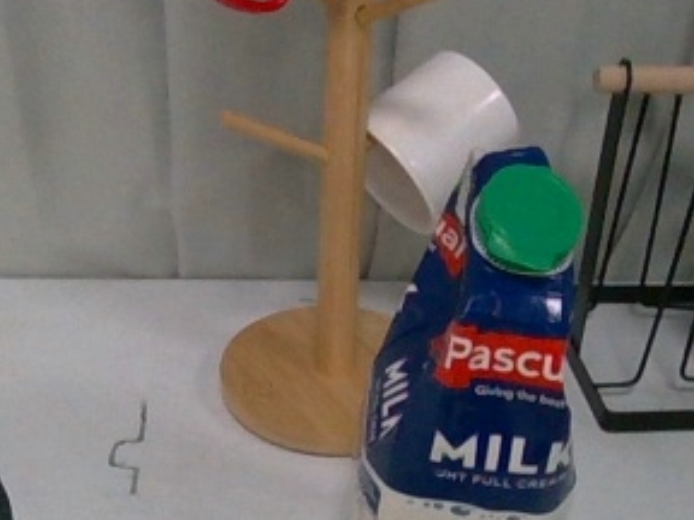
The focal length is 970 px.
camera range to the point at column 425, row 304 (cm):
33.0
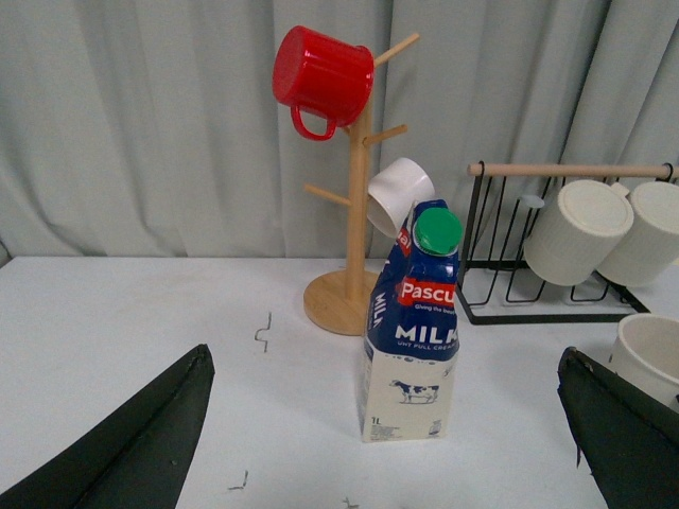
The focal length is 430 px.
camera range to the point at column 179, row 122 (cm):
49.3
